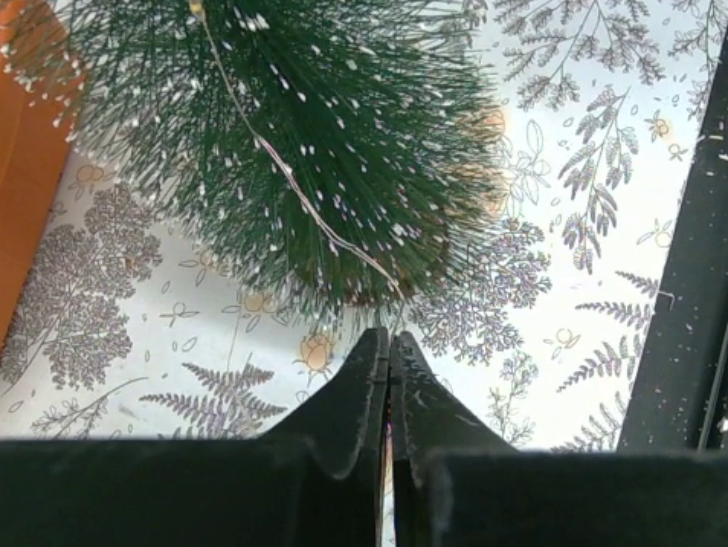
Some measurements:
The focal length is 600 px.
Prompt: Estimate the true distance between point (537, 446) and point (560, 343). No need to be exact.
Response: ~2 in

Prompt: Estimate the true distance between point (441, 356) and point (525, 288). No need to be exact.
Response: ~2 in

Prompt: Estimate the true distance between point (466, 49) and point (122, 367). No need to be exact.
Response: ~10 in

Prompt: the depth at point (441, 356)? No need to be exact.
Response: It's 12 in away.

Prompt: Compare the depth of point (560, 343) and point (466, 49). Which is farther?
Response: Farther: point (466, 49)

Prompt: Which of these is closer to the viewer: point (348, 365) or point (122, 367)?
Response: That would be point (348, 365).

